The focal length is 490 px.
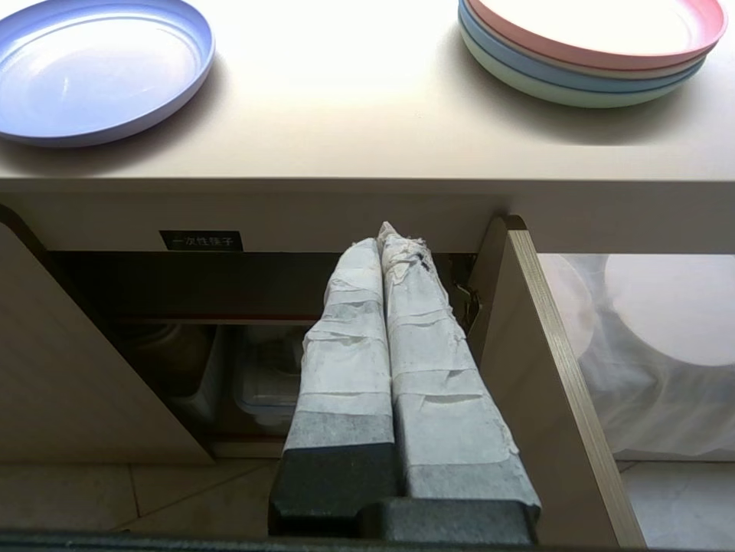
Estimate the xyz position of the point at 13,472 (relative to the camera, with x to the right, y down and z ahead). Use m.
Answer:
(-0.779, 0.432, 1.043)

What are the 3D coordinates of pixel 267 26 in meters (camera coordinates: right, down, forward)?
(-0.088, -0.218, 0.430)

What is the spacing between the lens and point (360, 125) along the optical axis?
1.187 feet

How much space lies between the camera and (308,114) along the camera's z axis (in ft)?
1.201

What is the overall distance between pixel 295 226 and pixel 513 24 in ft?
0.684

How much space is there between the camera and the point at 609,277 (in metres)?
0.793

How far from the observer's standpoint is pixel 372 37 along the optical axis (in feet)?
1.396

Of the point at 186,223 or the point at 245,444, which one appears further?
the point at 245,444

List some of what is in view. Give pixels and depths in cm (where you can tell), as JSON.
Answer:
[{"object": "cabinet", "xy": [216, 330]}, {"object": "small black label", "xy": [200, 240], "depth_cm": 40.1}]

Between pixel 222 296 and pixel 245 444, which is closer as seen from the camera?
pixel 222 296

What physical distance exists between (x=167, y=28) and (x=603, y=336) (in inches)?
27.14

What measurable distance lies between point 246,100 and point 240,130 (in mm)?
34

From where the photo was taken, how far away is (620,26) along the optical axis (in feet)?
1.375

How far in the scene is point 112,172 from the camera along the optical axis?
328 mm

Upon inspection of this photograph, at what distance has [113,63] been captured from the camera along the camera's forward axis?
389 mm

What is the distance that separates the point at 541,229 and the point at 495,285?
0.183ft

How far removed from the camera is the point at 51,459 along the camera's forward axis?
3.264 feet

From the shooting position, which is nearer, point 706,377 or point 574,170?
point 574,170
